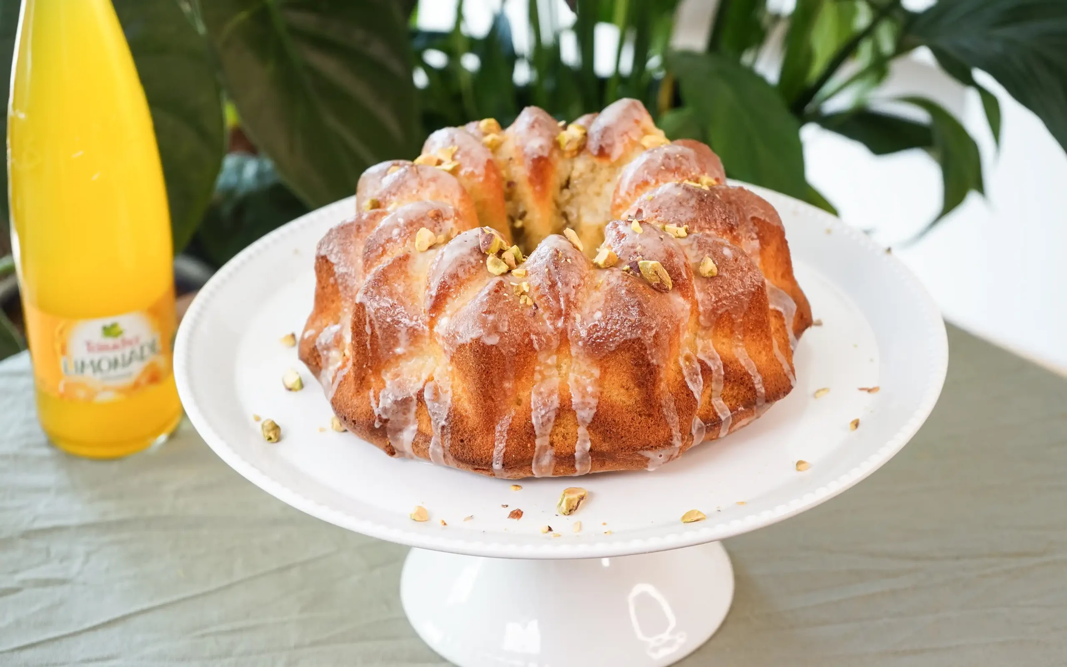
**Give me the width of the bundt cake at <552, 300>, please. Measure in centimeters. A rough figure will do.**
22cm.

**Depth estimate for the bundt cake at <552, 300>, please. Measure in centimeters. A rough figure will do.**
66cm.

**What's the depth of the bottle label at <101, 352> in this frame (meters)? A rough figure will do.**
0.82m.

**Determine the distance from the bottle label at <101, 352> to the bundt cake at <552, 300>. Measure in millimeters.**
288mm.

